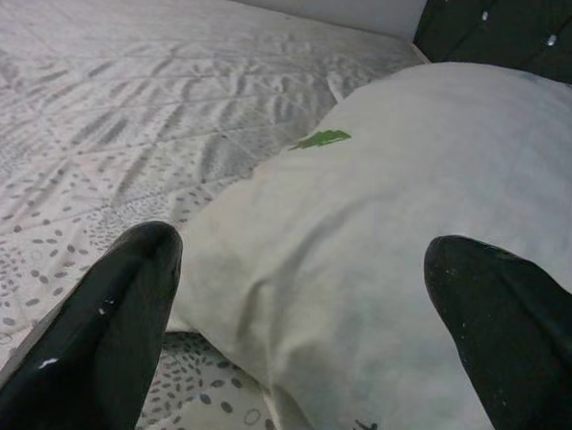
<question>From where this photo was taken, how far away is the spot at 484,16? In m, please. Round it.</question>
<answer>Its depth is about 0.87 m.</answer>
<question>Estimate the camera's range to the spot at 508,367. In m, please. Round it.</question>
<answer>Looks like 0.07 m.</answer>
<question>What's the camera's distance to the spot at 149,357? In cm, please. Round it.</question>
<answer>That's 8 cm.</answer>
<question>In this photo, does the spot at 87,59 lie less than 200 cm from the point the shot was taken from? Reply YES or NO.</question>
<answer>YES</answer>
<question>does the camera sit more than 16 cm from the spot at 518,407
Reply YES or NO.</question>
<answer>NO</answer>
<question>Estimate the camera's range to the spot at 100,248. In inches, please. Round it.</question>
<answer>I'd estimate 13 in.</answer>
